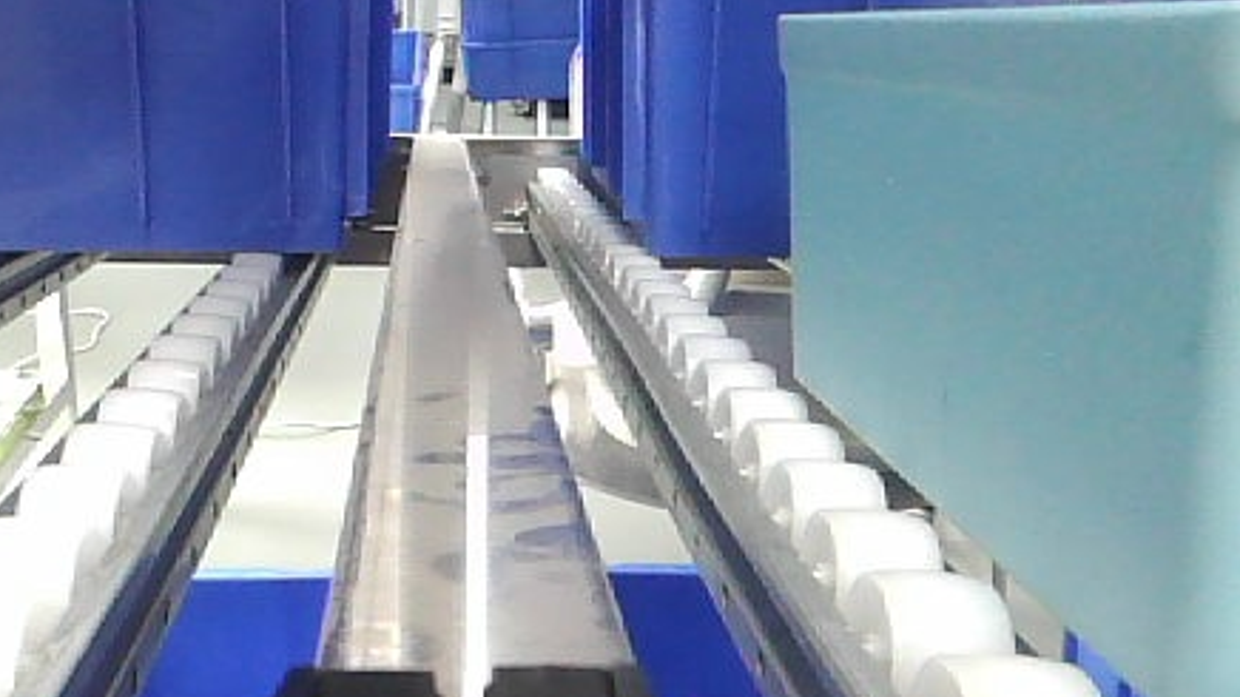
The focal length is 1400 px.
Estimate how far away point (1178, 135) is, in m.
0.219
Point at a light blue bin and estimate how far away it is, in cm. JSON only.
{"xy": [1085, 229], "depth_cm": 25.2}
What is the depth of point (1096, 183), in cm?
24.8
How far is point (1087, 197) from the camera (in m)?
0.252
